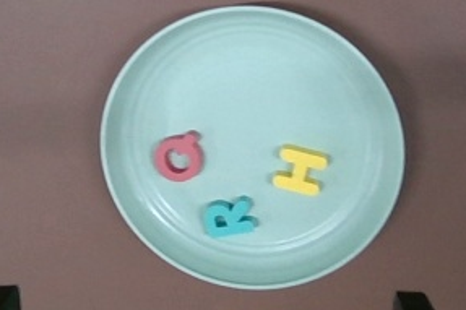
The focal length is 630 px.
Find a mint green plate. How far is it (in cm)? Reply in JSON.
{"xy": [260, 78], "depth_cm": 42.1}
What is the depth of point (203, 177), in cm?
44.5
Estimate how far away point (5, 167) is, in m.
0.462
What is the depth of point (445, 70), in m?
0.412
